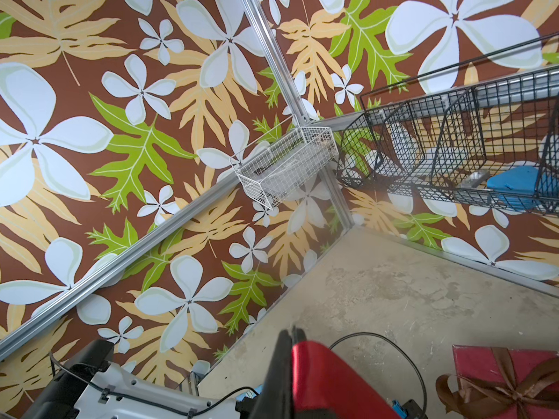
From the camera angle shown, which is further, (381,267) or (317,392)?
(381,267)

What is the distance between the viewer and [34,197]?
0.52 m

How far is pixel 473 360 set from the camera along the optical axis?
0.36 meters

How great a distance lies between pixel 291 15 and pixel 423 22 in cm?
33.4

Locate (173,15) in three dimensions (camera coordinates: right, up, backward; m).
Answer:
(-0.259, 0.444, -0.587)

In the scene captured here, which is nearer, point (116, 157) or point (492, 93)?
point (492, 93)

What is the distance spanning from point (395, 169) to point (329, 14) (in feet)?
1.21

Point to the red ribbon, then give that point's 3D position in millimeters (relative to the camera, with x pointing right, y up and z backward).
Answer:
(326, 377), at (14, -47, -69)

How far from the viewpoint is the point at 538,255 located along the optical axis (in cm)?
44.8

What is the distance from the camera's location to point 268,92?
73.2cm

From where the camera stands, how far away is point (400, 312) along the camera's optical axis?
21.94 inches

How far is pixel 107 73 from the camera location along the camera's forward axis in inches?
21.54

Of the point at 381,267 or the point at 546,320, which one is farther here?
the point at 381,267

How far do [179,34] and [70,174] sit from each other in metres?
0.40

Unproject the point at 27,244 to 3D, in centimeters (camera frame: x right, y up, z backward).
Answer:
(-54.3, -7.1, -53.1)

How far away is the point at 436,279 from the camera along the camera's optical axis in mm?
571

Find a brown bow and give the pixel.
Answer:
(512, 386)

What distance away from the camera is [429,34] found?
0.37 meters

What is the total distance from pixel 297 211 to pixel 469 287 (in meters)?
0.52
